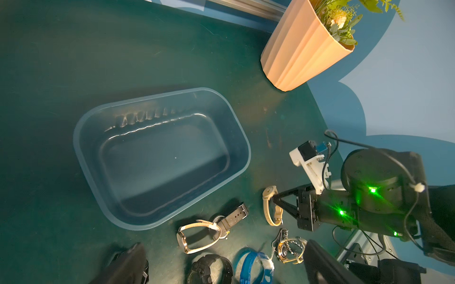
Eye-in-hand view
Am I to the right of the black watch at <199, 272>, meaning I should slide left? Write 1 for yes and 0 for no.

1

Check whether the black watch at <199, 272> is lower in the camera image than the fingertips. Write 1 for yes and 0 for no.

1.

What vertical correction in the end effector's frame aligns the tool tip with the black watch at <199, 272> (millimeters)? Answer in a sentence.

Go 160 mm down.

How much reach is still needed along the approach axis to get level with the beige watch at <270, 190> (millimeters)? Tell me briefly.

About 220 mm.

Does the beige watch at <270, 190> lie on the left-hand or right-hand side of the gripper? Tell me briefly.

Right, no doubt.

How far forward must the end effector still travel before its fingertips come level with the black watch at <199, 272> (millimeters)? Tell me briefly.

About 65 mm, forward only.

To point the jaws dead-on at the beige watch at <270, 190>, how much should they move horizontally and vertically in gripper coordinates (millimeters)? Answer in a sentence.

Shift 104 mm right and 152 mm down.

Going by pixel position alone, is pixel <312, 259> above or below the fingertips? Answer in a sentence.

In the camera image, pixel <312, 259> is below the fingertips.

